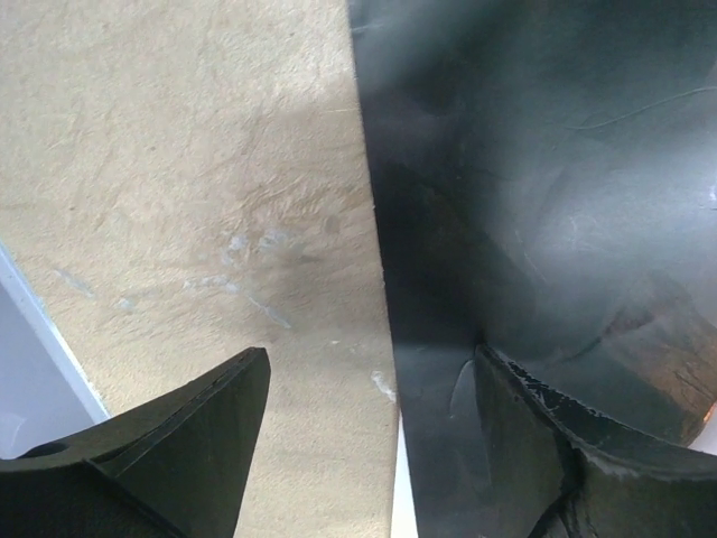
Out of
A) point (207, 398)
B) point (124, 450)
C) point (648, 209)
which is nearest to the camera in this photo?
point (124, 450)

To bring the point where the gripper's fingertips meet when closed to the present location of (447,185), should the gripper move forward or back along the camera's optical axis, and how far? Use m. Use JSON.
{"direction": "back", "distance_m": 0.019}

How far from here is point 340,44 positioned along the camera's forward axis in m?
0.12

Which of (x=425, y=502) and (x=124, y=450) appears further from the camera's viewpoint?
(x=425, y=502)

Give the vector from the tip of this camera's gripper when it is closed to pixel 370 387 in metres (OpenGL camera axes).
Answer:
(0.000, -0.014, -0.016)

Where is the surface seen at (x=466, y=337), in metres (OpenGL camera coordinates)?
(0.034, -0.022, -0.149)

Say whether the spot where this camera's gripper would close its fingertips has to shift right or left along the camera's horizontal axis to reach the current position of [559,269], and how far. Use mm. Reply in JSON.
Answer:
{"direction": "right", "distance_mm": 54}

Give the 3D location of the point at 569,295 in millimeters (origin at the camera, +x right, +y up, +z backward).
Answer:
(63, -8, -138)

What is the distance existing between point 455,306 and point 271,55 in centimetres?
8.6

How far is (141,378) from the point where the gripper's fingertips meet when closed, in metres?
0.09

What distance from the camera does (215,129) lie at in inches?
5.24

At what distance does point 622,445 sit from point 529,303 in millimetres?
74

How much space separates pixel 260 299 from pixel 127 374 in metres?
0.06

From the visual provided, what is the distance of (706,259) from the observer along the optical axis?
12.6 centimetres

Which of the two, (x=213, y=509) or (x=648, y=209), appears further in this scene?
(x=648, y=209)

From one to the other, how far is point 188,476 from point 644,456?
0.250 ft

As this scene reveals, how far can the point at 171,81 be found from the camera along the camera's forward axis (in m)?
0.13

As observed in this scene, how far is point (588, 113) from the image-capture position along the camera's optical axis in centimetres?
11.6

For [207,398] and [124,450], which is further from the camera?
[207,398]

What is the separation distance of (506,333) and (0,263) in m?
0.17

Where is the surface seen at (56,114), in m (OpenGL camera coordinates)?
(-0.082, 0.042, -0.138)

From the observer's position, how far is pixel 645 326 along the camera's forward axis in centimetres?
13.8

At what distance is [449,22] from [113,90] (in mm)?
89

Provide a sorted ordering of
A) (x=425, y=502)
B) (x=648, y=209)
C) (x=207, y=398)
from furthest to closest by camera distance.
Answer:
(x=425, y=502) → (x=648, y=209) → (x=207, y=398)

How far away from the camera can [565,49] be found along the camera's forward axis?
111mm

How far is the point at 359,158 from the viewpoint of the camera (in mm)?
130

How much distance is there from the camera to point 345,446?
0.18 m
